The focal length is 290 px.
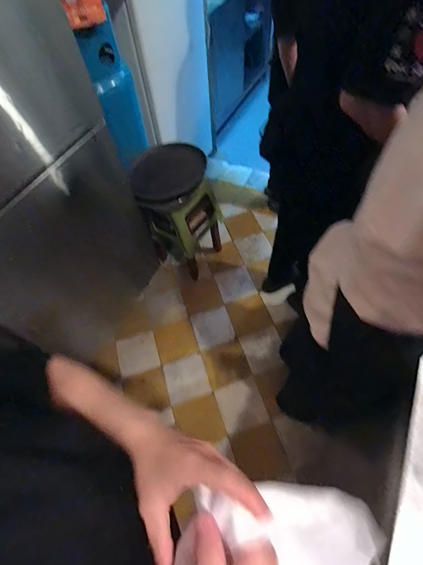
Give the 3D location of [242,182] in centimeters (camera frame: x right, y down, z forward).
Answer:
(20.9, -68.3, 200.7)

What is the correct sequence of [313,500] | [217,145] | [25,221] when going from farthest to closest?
1. [217,145]
2. [25,221]
3. [313,500]

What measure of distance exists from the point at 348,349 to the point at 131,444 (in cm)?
106.8

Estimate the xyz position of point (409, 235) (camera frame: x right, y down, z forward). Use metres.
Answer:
(0.221, -0.052, 0.326)

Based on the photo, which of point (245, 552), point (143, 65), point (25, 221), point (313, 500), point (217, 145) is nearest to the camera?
point (245, 552)

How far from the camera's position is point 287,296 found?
146.7 centimetres

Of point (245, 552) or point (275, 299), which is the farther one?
point (275, 299)

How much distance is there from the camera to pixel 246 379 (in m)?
1.322

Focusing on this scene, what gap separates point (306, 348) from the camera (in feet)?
4.150

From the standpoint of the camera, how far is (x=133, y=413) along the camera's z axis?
1.140 feet

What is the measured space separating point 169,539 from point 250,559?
81 mm

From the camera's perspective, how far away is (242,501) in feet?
0.814

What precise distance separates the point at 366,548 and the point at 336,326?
0.991 m

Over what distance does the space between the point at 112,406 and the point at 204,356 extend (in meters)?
1.060

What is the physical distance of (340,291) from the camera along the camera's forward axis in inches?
20.89

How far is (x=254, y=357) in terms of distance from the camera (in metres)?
1.357

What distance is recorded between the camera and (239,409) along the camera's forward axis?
128.8 cm

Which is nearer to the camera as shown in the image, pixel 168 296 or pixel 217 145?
pixel 168 296

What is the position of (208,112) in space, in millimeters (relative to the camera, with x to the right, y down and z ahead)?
(-18, -1043, 1799)

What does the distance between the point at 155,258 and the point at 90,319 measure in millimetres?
454

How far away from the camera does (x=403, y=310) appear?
438 millimetres

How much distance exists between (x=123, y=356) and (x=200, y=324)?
403mm

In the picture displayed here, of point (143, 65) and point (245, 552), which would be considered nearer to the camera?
point (245, 552)
